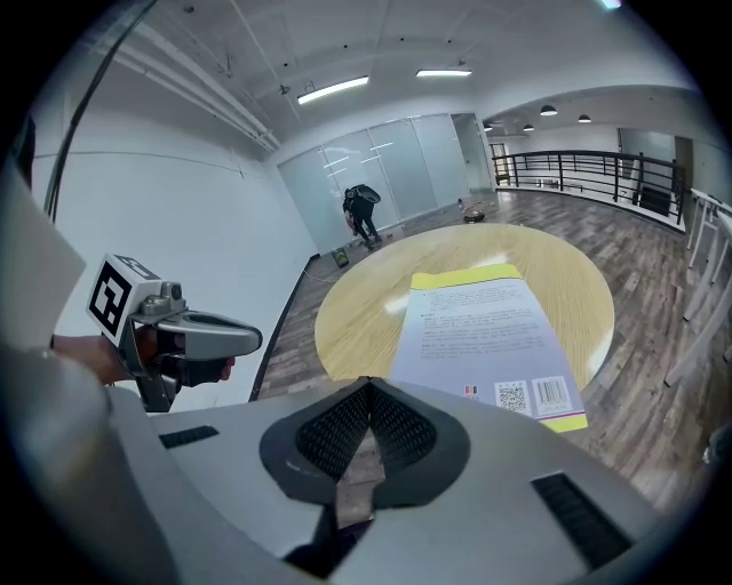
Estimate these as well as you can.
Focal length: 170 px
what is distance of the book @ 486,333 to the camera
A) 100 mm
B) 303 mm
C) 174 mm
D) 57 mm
C
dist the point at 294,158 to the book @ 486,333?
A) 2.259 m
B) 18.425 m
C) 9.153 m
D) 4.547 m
D
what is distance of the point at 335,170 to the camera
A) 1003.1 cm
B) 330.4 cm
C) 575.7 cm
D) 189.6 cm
B
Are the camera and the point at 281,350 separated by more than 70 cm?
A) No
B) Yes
B
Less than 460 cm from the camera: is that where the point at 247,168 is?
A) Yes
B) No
A
